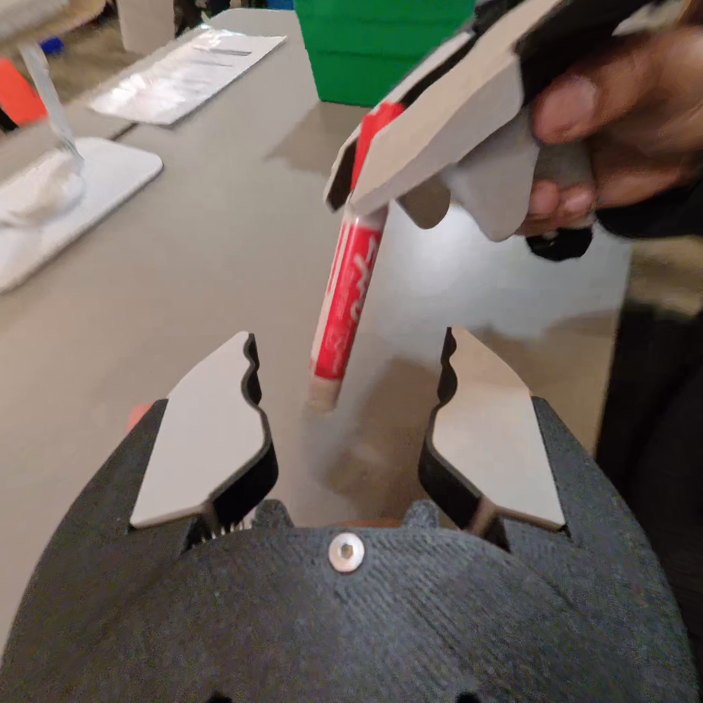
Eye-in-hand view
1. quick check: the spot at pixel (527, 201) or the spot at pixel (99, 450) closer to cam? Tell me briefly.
The spot at pixel (527, 201) is closest.
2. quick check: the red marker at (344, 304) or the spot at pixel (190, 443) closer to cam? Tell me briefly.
The spot at pixel (190, 443) is closest.
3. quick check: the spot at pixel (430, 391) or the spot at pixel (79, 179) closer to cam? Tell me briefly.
The spot at pixel (430, 391) is closest.
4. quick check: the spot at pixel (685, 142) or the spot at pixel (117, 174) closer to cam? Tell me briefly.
The spot at pixel (685, 142) is closest.
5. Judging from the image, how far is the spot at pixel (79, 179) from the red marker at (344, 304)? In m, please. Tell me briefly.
0.412 meters or so.
